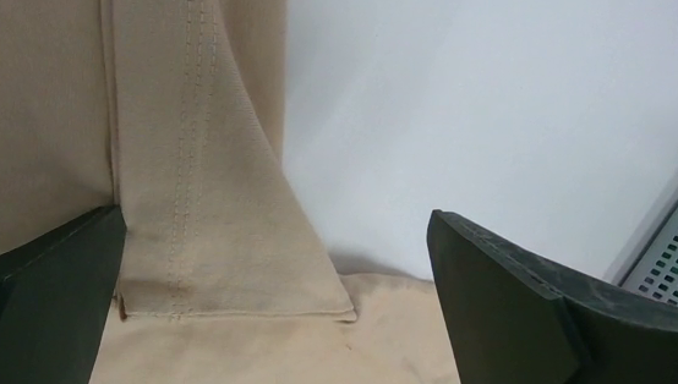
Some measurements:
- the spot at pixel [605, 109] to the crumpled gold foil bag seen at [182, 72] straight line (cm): Can't see any crumpled gold foil bag.
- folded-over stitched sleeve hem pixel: [209, 165]
